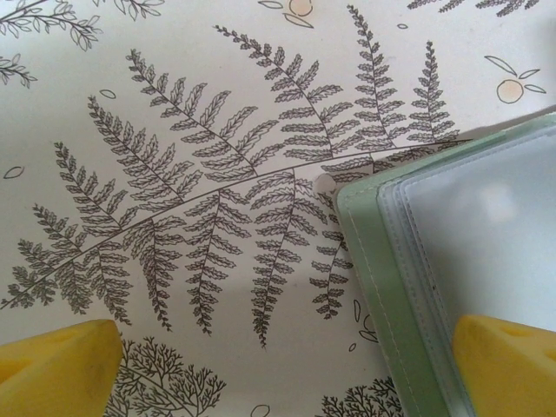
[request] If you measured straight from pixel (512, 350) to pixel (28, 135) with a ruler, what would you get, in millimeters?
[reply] Around 145 millimeters
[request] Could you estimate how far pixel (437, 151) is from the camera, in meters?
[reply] Around 0.109 meters
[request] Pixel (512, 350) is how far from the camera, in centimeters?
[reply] Around 7.2 centimeters
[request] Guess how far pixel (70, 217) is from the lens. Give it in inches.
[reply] Around 4.2 inches
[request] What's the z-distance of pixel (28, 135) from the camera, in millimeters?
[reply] Around 107 millimeters
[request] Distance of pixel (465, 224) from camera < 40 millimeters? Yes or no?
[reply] No
